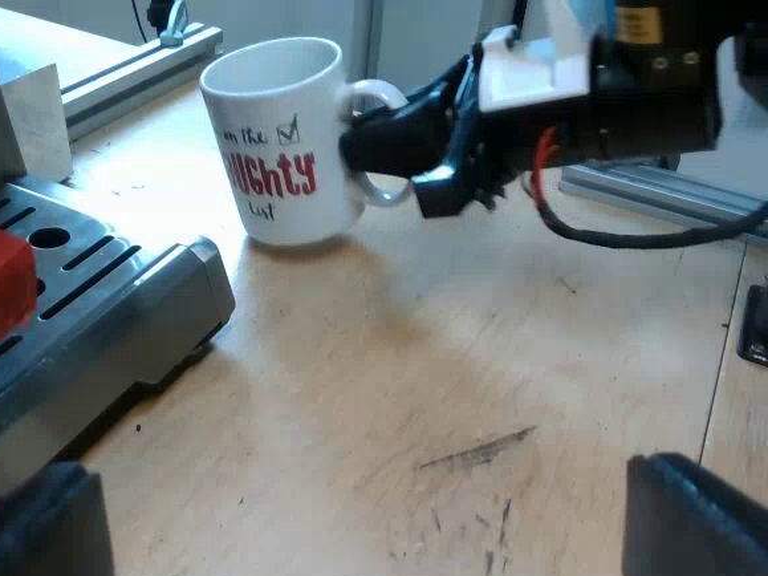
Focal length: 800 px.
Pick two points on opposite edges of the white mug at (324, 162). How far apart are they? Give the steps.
Real size ≈ 11.8 cm
Endpoints: (286, 39), (345, 230)
Apparent size = √((345 - 286)² + (230 - 39)²) = 200 px
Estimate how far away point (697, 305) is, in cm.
49.2
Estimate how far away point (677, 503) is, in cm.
10.7
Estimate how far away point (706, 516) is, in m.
0.101
